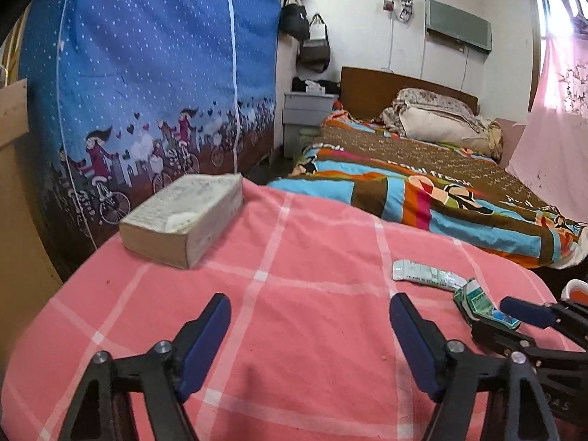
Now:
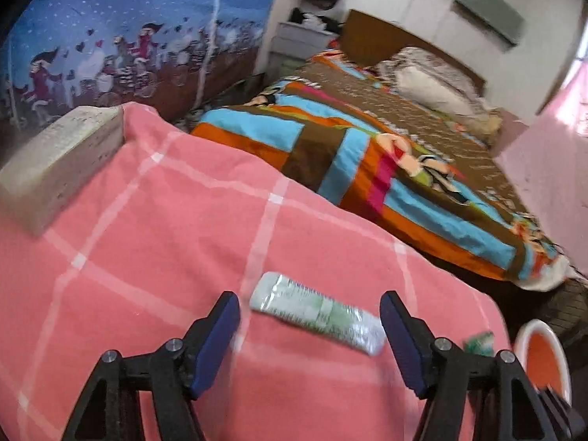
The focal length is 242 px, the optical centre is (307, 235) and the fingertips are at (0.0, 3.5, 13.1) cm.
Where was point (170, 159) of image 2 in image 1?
[296, 210]
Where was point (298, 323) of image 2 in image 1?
[423, 282]
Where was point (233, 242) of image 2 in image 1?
[368, 249]
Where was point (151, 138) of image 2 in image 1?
[273, 197]
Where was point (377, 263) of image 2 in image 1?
[449, 251]
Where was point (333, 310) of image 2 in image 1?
[438, 272]
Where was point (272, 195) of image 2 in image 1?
[375, 224]
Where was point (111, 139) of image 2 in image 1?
[237, 199]
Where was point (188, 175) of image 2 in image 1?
[314, 219]
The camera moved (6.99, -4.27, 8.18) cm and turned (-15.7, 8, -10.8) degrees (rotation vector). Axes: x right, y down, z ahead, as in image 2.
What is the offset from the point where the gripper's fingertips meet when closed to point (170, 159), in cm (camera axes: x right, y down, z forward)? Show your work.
Same point in image 1: (296, 210)
Lens distortion: too large to triangulate
Estimated depth ≈ 15.6 cm
Right of the camera ≈ -10.4 cm
Down from the camera ≈ -5.8 cm
From the fingertips = (right, down, depth) - fingertips = (-10.4, -5.8, 15.6) - (0.0, 3.5, 13.1) = (-10.4, -9.3, 2.5) cm
Between the fingers? no
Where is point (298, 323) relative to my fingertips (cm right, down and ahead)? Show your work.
Same point in image 1: (423, 282)
Lens distortion: significant, but it mostly cancels in the depth
Corrected for the turn = (423, 282) rotated by (15.7, -8, 10.8) degrees = (378, 231)
Shift in y = 231 - 323 = -92 px
Pixels from centre = 231 - 235 = -4 px
Depth = (focal length × move down - pixels from centre × move ahead) / shift = (242 × (-4.27) - (-4) × 8.18) / (-92) = (-1033.34 - (-32.72)) / (-92) = -1000.62 / (-92) = 10.9 cm
Right of the camera ≈ -0.4 cm
Down from the camera ≈ 4.1 cm
From the fingertips = (right, down, depth) - fingertips = (-0.4, 4.1, 10.9) - (0.0, 3.5, 13.1) = (-0.4, 0.6, -2.2) cm
Between the fingers? yes
